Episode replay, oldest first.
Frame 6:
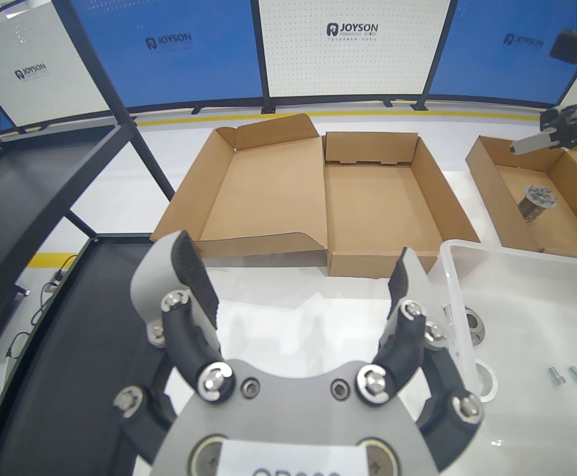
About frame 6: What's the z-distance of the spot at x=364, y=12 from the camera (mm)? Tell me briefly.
About 1319 millimeters.
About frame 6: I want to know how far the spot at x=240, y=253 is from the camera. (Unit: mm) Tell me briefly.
It's roughly 294 millimeters from the lens.
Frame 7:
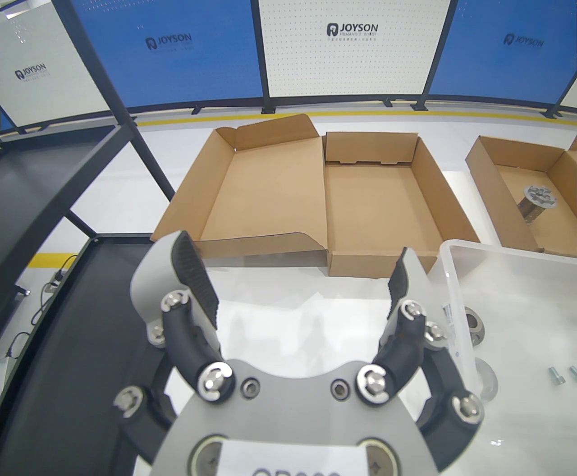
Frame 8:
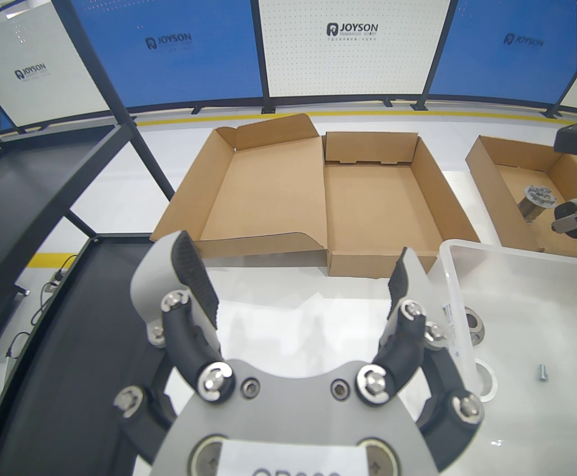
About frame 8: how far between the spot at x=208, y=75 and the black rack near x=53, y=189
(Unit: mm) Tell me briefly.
Somewhere around 1756 millimeters.
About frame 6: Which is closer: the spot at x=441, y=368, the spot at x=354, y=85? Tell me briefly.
That would be the spot at x=441, y=368.
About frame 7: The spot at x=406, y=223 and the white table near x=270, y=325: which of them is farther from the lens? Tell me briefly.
The spot at x=406, y=223 is deeper.
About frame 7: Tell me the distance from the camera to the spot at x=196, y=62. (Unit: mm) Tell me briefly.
1506 millimeters or so.
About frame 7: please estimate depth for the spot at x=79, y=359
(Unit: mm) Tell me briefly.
It's about 447 millimeters away.
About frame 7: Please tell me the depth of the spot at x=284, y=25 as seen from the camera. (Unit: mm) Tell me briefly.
The depth is 1374 millimeters.
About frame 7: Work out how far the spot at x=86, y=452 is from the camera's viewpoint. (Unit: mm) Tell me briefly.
336 millimeters or so.
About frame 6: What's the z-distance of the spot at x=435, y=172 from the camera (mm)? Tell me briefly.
Maybe 395 millimeters.
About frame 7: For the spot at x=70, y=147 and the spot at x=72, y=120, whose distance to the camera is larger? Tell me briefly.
Farther: the spot at x=72, y=120
